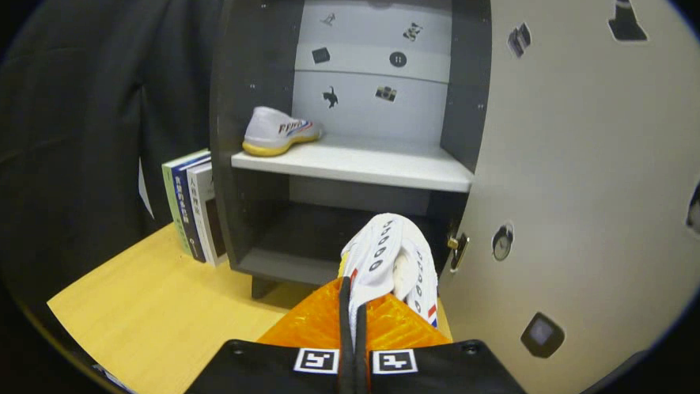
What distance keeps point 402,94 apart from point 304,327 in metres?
0.540

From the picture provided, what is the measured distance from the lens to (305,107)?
21.48 inches

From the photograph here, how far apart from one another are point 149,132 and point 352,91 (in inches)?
29.37

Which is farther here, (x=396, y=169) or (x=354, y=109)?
(x=354, y=109)

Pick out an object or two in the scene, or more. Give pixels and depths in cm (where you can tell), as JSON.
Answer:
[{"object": "open shoe cabinet", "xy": [257, 81], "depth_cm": 35.6}, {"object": "white sneaker", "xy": [391, 263]}, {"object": "shelf", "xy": [360, 164], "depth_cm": 34.4}]

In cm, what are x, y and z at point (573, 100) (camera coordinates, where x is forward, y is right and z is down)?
(12.2, 16.3, -7.7)

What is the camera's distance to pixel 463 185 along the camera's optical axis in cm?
30.1

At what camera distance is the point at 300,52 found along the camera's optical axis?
486 millimetres

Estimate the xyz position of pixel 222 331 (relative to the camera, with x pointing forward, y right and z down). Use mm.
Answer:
(312, -195, 240)

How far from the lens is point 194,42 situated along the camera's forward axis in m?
0.571

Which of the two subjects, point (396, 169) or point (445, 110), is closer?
point (396, 169)

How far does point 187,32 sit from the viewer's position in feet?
1.825

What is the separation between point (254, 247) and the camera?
16.16 inches

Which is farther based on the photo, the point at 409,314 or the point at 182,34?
the point at 182,34

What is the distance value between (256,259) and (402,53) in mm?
540

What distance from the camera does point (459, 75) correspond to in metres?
0.410

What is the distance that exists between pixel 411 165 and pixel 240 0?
1.197ft

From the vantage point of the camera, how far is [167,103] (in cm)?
65.4
